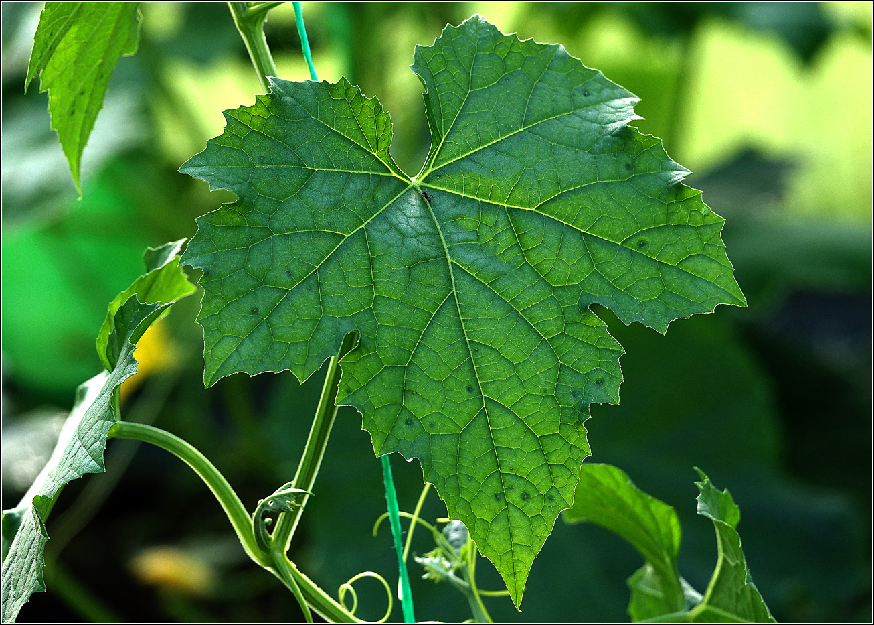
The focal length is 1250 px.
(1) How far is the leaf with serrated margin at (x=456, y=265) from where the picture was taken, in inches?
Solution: 17.5 inches
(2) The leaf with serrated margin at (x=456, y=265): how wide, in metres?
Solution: 0.200 metres
